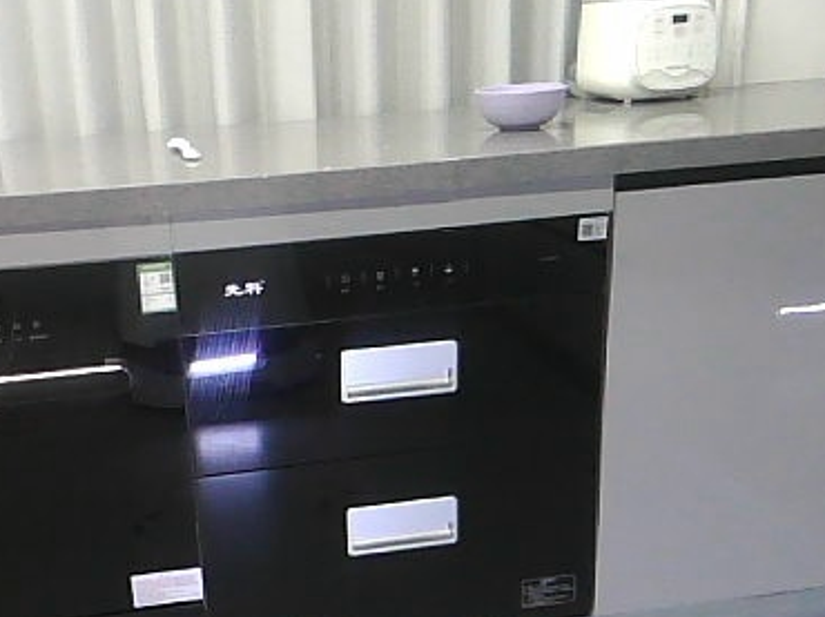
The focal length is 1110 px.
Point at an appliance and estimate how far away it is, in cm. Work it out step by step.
Pixel: (649, 10)
Edge pixels: (580, 18), (716, 18)
Apparent size = 716 - 580 = 136 px
Physical size ≈ 21.8 cm
Depth = focal length × physical size / apparent size = 1110 × 21.8 / 136 = 177.9 cm
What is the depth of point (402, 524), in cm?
160.5
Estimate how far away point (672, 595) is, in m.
1.73
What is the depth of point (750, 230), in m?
1.52
